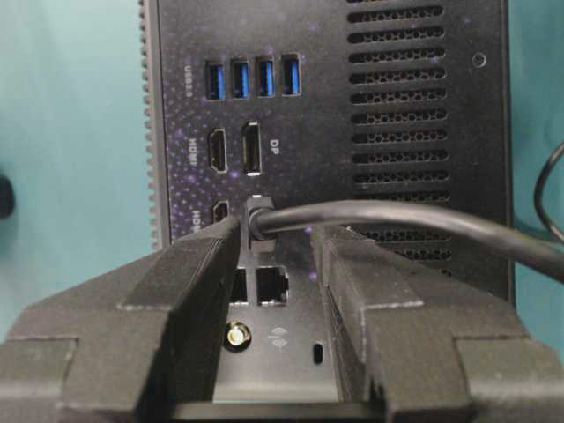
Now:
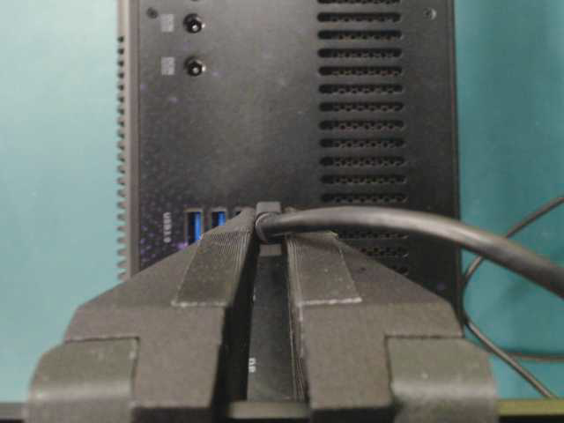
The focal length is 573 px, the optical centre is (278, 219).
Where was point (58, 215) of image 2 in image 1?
[130, 126]
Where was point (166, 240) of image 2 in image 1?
[188, 94]
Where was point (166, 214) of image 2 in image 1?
[187, 68]
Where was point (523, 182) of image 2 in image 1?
out of view
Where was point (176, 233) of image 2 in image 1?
[198, 87]
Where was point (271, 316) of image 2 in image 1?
[298, 169]
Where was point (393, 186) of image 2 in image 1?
[429, 20]
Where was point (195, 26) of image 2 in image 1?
out of view
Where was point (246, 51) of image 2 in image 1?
out of view
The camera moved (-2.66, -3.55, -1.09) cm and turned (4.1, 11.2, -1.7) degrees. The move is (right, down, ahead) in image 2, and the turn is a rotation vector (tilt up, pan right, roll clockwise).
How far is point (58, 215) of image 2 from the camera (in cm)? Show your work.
Same point in image 1: (130, 126)
Lens distortion: small
With the camera's turn undone = (130, 126) rotated by (-4.1, -11.2, 1.7) degrees = (7, 156)
Shift in y = 156 - 215 = -59 px
Pixels from centre = 156 - 219 = -63 px
Depth = (focal length * move down - pixels from centre * move ahead) / shift = (573 * (-3.55) - (-63) * (-1.09)) / (-59) = (-2034.15 - 68.67) / (-59) = -2102.82 / (-59) = 35.6 cm
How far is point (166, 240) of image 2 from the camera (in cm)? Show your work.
Same point in image 1: (188, 94)
Lens distortion: small
With the camera's turn undone = (188, 94) rotated by (-4.1, -11.2, 1.7) degrees = (73, 127)
Shift in y = 127 - 240 = -113 px
Pixels from centre = 127 - 219 = -92 px
Depth = (focal length * move down - pixels from centre * move ahead) / shift = (573 * (-3.55) - (-92) * (-1.09)) / (-113) = (-2034.15 - 100.28) / (-113) = -2134.43 / (-113) = 18.9 cm
